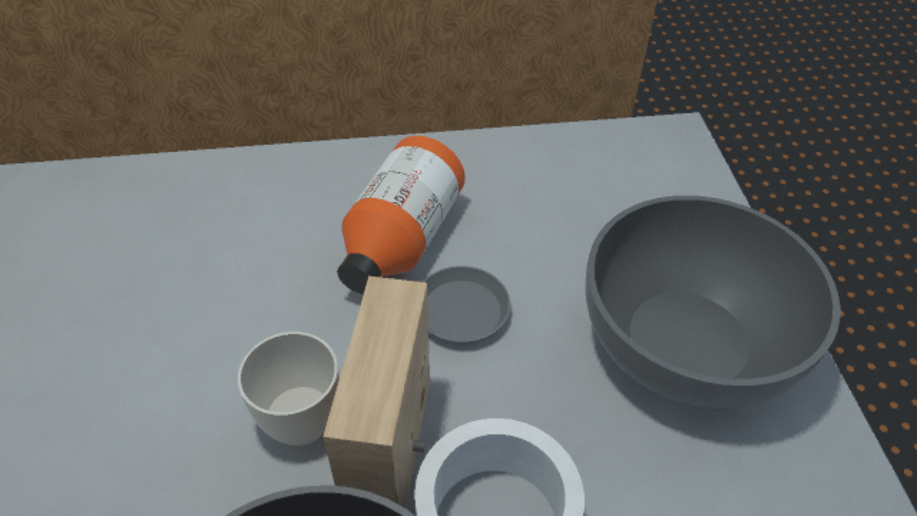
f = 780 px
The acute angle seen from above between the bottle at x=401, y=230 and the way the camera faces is 22°.
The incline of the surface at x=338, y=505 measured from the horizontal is 88°.
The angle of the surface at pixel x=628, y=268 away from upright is 40°.
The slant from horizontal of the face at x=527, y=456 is 90°.
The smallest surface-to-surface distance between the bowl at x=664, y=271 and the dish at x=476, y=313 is 6 cm.
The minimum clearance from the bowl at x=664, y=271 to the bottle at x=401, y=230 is 13 cm.
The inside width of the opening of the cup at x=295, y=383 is 6 cm.
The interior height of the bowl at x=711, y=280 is 7 cm.
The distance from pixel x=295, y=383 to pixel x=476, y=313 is 14 cm.
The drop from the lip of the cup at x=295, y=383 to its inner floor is 5 cm.
